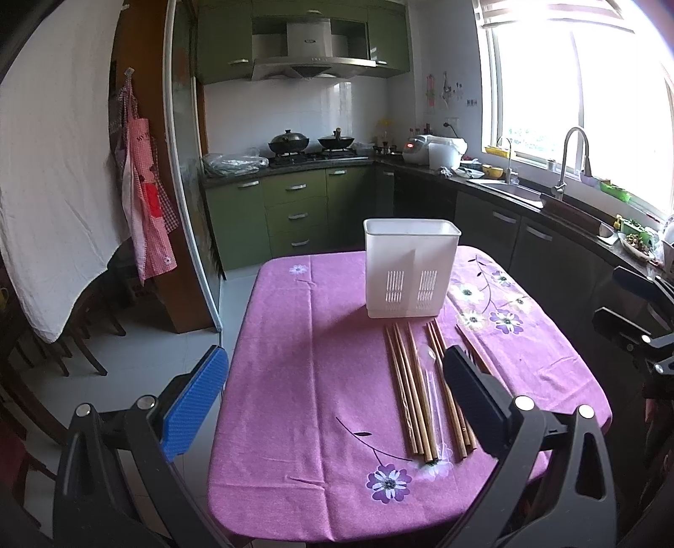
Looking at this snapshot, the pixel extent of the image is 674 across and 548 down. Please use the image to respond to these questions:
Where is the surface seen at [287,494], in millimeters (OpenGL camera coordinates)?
(-50, -231, -200)

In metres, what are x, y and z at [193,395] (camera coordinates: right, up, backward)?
(-0.053, -0.045, -0.080)

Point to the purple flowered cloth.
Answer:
[320,392]

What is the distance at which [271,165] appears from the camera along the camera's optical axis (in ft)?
5.871

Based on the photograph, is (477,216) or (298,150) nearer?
(477,216)

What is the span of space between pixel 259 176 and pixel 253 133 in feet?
2.013

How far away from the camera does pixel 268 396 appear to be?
1.032 feet

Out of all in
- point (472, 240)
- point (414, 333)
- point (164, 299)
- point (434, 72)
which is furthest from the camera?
point (434, 72)

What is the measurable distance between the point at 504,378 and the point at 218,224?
188.0 cm

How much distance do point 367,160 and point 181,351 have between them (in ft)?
6.067

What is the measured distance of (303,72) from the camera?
161.9 centimetres

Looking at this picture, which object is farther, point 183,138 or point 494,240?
point 183,138

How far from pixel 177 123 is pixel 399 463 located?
159.5cm

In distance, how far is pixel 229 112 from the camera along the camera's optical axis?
176.0 cm

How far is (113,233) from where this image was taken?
0.865 meters

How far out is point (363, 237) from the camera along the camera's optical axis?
7.120 ft

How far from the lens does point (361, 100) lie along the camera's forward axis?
207.3 cm

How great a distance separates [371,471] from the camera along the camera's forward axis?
22.2 centimetres

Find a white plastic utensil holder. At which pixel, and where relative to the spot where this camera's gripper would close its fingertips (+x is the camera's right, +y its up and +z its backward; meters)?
(411, 268), offset (0.117, 0.047, -0.253)
